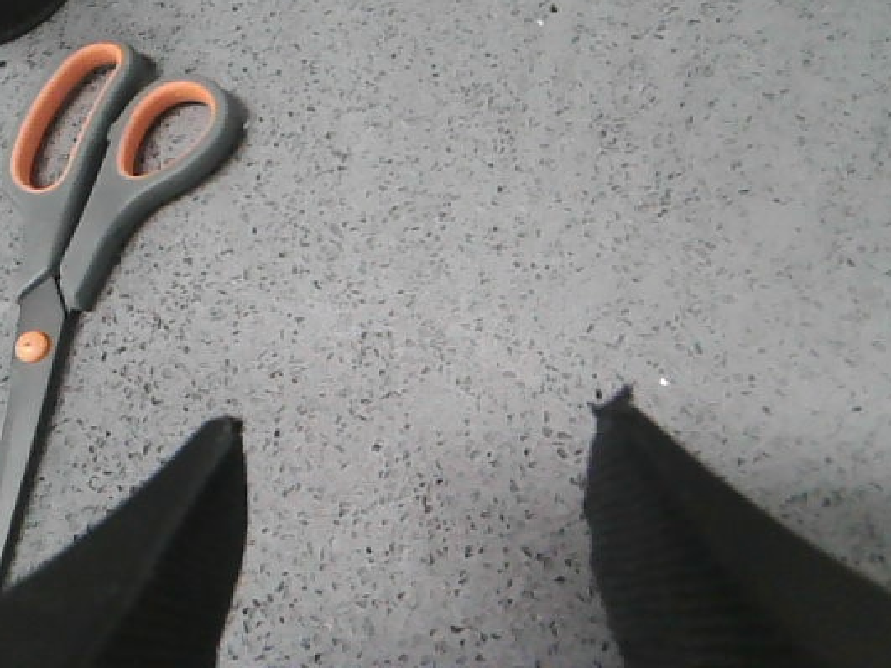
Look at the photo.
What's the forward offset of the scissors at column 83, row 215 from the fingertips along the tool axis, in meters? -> 0.167 m
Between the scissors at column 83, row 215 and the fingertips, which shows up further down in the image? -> the fingertips
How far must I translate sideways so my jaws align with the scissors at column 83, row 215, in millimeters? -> left 112 mm
